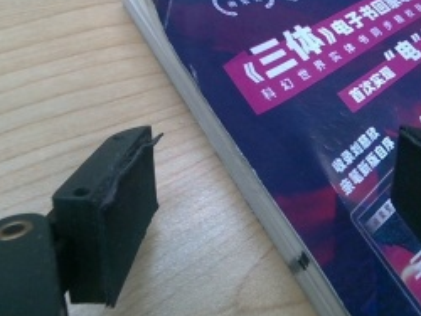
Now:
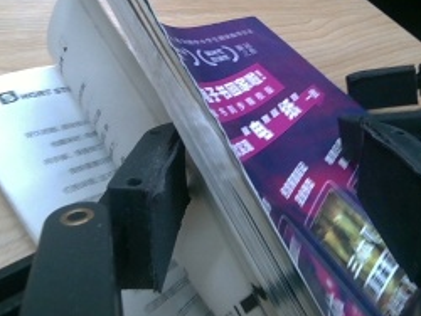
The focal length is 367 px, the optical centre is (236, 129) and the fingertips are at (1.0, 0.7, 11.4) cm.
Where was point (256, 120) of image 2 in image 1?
[404, 39]
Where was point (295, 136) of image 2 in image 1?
out of view
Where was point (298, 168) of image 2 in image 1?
out of view
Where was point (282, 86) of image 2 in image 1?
out of view
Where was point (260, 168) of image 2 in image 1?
[397, 97]
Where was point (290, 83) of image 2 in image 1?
out of view
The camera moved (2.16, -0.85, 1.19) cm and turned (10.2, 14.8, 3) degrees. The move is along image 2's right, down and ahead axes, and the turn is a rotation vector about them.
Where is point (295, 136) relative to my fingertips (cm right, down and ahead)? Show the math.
Same point in image 1: out of view, so can't triangulate
Estimated depth ~ 18.1 cm
Right of the camera = (x - centre x) * depth / focal length = (295 - 236) * 18.1 / 367 = 2.9 cm
Down from the camera = (y - centre y) * depth / focal length = (136 - 129) * 18.1 / 367 = 0.3 cm
Offset = (right, down, depth) - fingertips = (2.9, 0.3, 18.1) - (1.0, 0.7, 11.4) = (1.9, -0.4, 6.7) cm
Is that point where the fingertips would close? no
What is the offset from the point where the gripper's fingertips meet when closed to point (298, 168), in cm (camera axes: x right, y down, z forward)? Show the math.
Same point in image 1: out of view, so can't triangulate
Estimated depth ~ 16.6 cm
Right of the camera = (x - centre x) * depth / focal length = (298 - 236) * 16.6 / 367 = 2.8 cm
Down from the camera = (y - centre y) * depth / focal length = (168 - 129) * 16.6 / 367 = 1.8 cm
Offset = (right, down, depth) - fingertips = (2.8, 1.8, 16.6) - (1.0, 0.7, 11.4) = (1.8, 1.1, 5.2) cm
Is that point where the fingertips would close? no
